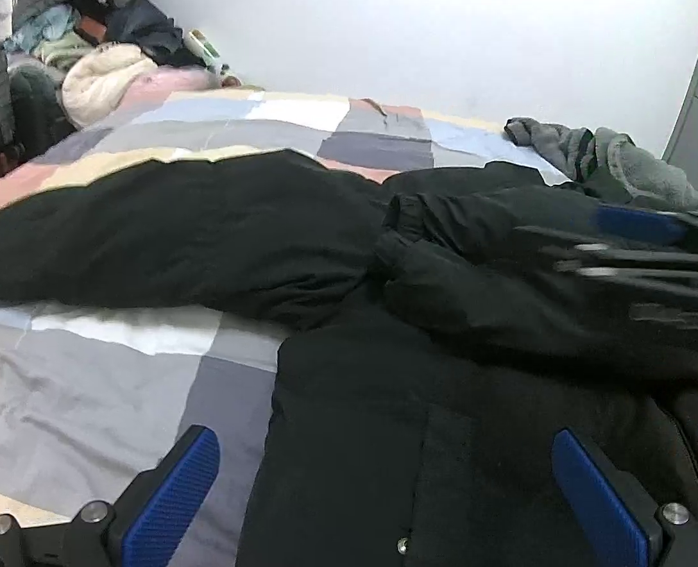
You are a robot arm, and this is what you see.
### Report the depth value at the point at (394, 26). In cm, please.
145.4

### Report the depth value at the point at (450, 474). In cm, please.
17.6

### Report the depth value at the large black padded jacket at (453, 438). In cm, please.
19.4

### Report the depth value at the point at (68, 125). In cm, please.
124.2

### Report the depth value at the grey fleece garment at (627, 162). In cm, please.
55.5

